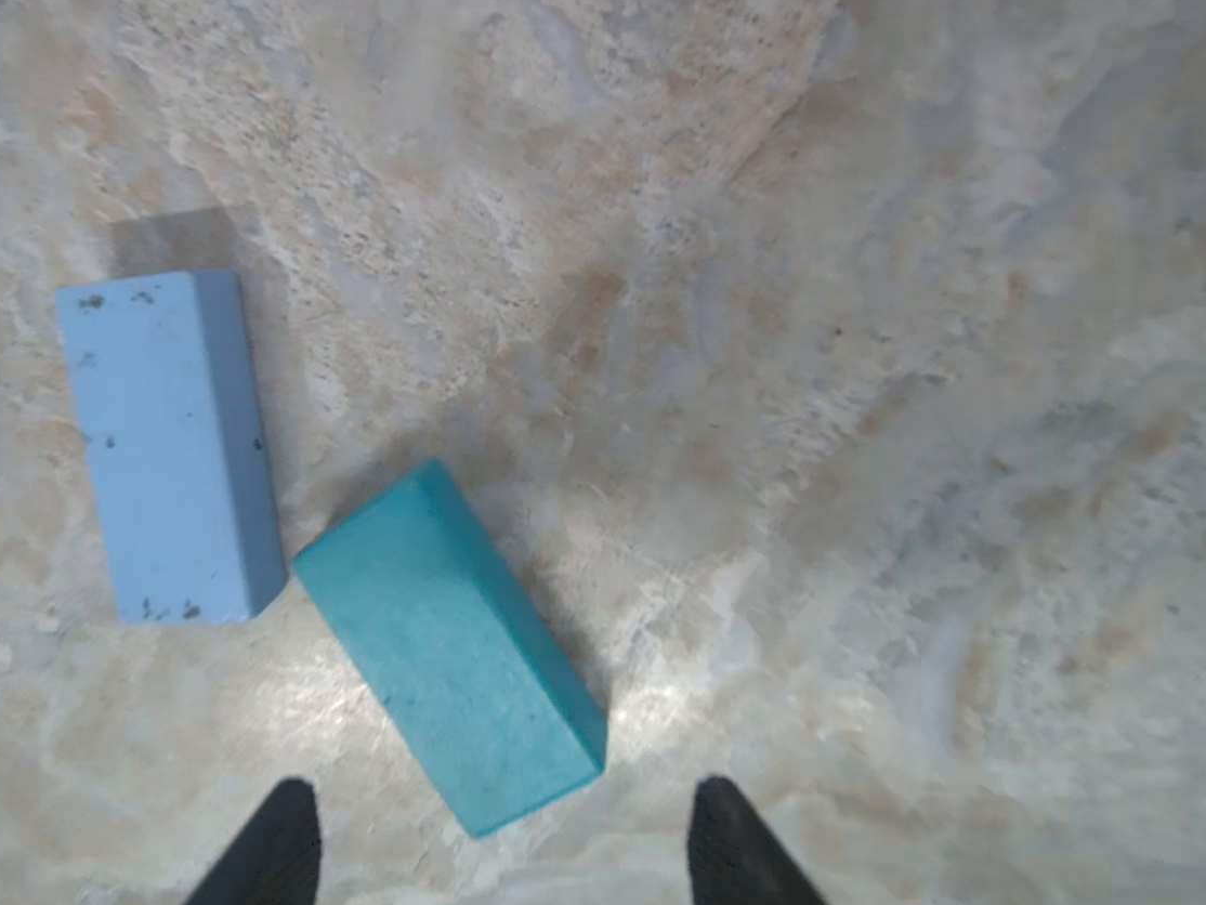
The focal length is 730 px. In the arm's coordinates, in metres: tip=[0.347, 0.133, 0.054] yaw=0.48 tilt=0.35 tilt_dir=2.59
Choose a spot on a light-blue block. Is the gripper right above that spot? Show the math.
Light-blue block: at (157, 333)
Going straight down, the gripper lands at: (549, 696)
Gap right in the image ≈ -0.070 m
Gap up in the image ≈ 0.057 m
Image right, in the arm's axes = (cos(yaw), sin(yaw)) = (cos(0.48), sin(0.48)) = (0.887, 0.462)
Image up, in the arm's axes = (-sin(yaw), cos(yaw)) = (-0.462, 0.887)
Move = gap right · image right + gap up · image up = -0.070 · (0.887, 0.462) + 0.057 · (-0.462, 0.887) = (-0.088, 0.018) m
Target = tip + move = (0.347, 0.133) + (-0.088, 0.018) = (0.259, 0.151) m
Distance to move = √((-0.088)² + 0.018²) = 0.090 m
Lined up (within 0.02 m)? 0.090 ≥ 0.02, so no
